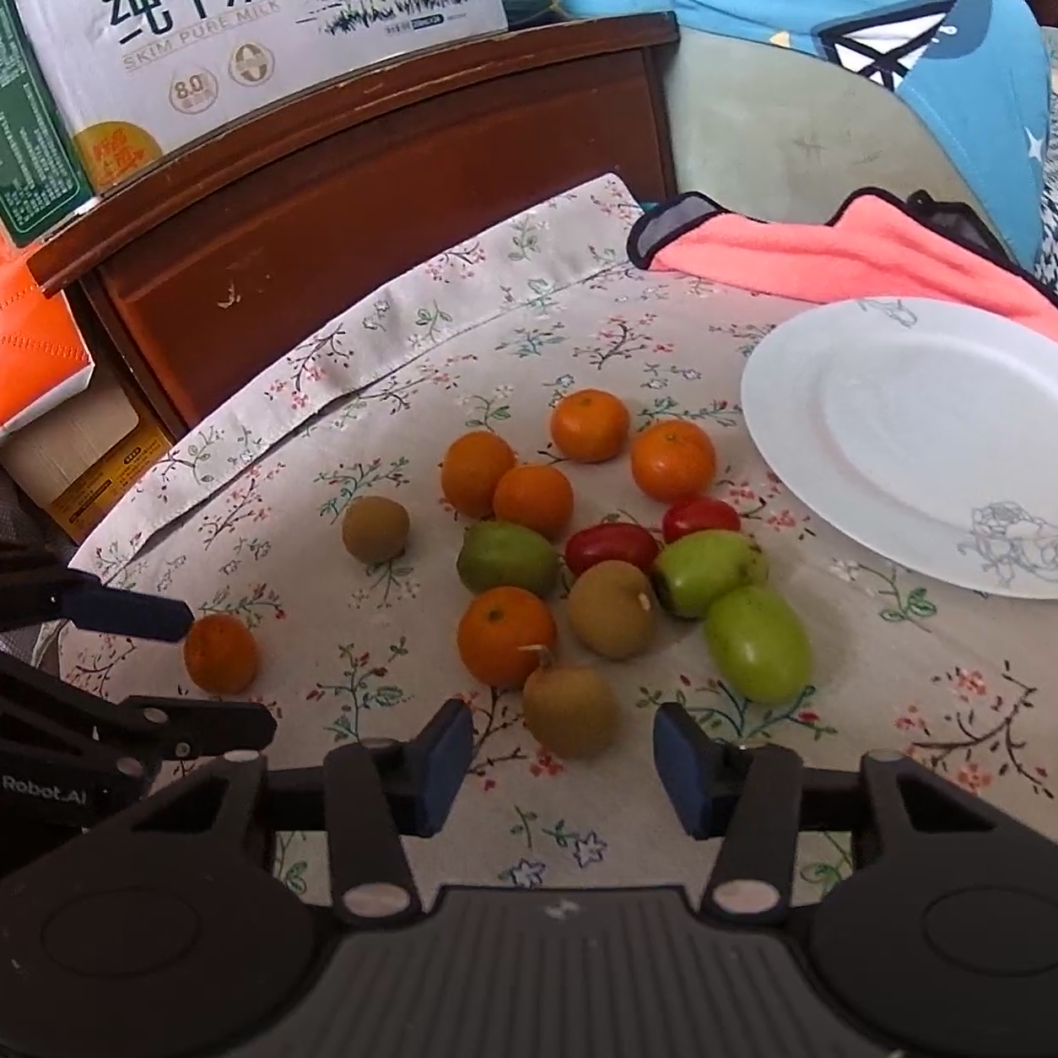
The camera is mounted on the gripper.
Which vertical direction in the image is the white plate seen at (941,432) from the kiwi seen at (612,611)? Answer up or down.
up
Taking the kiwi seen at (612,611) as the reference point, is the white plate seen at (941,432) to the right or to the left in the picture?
right
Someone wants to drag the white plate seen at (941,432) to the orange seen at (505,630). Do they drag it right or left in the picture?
left
